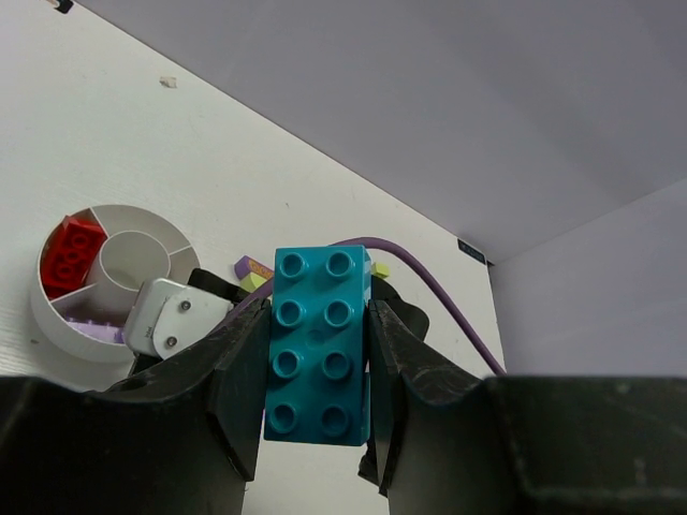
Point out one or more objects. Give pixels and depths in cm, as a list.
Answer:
- dish [62, 330]: 36.7 cm
- teal lego [320, 343]: 13.4 cm

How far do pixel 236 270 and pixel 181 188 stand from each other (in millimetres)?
141

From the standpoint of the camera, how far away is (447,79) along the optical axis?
689mm

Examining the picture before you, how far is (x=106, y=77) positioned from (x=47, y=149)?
158 mm

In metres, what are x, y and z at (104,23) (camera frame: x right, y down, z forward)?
(-0.348, -0.360, 0.628)

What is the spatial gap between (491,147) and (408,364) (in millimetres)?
807

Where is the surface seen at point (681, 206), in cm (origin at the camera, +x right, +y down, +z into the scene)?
(69.1, -11.0, 83.3)

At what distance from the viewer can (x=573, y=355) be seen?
885mm

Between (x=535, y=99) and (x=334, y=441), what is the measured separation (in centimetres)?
75.3

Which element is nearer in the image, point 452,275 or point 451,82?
point 451,82

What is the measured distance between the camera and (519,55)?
0.647 meters

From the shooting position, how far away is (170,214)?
568mm

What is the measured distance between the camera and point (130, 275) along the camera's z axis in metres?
0.454

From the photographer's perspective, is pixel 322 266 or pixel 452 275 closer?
pixel 322 266

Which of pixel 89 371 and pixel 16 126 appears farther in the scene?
pixel 16 126

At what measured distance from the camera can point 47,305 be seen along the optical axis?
1.154ft

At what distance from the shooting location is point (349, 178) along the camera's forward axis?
2.813 feet

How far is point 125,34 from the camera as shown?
0.644 m
